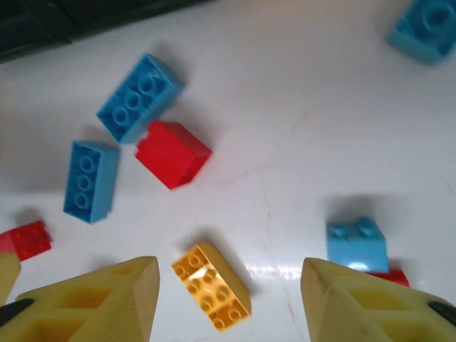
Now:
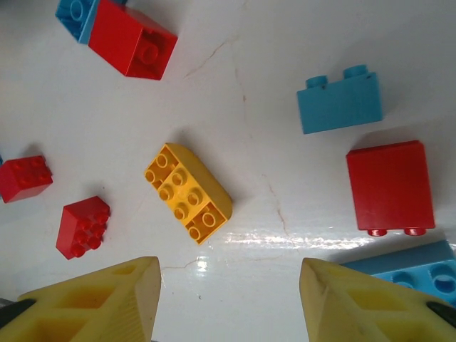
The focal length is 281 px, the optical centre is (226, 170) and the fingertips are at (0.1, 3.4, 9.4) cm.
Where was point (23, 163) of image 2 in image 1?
[25, 232]
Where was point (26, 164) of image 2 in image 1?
[27, 233]
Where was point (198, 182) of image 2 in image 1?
[226, 281]
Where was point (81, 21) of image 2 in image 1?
[125, 126]
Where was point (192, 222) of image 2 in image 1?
[215, 313]
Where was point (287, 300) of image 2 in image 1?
out of view
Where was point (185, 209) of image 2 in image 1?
[211, 302]
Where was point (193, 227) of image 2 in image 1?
[217, 319]
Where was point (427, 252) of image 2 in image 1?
out of view
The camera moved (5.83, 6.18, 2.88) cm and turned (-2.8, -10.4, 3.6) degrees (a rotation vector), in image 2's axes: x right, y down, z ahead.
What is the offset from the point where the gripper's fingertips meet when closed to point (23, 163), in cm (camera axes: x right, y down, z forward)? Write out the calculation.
Same point in image 1: (25, 232)
Lens distortion: small
Without the rotation = (25, 232) rotated by (2.8, 10.4, -3.6) degrees = (99, 222)
Parallax in x = 99 - 23 = 76 px
Pixels from centre = 99 - 226 = -127 px
Depth = (focal length * move right - pixels from centre * move ahead) / parallax = (281 * 5.83 - (-127) * 2.88) / 76 = (1638.23 - (-365.76)) / 76 = 2003.99 / 76 = 26.4 cm
Right of the camera: about -19.3 cm
Down from the camera: about -0.7 cm
From the fingertips = (right, down, depth) - fingertips = (-19.3, -0.7, 26.4) - (0.1, 3.4, 9.4) = (-19.4, -4.1, 17.0) cm
Between the fingers? no
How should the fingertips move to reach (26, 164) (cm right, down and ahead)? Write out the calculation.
Same point in image 1: (27, 233)
Lens distortion: small
Without the rotation = (27, 233) rotated by (2.8, 10.4, -3.6) degrees = (100, 223)
Parallax in x = 100 - 26 = 74 px
Pixels from centre = 100 - 226 = -126 px
Depth = (focal length * move right - pixels from centre * move ahead) / parallax = (281 * 5.83 - (-126) * 2.88) / 74 = (1638.23 - (-362.88)) / 74 = 2001.11 / 74 = 27.0 cm
Right of the camera: about -19.5 cm
Down from the camera: about -0.6 cm
From the fingertips = (right, down, depth) - fingertips = (-19.5, -0.6, 27.0) - (0.1, 3.4, 9.4) = (-19.6, -4.0, 17.6) cm
Between the fingers? no
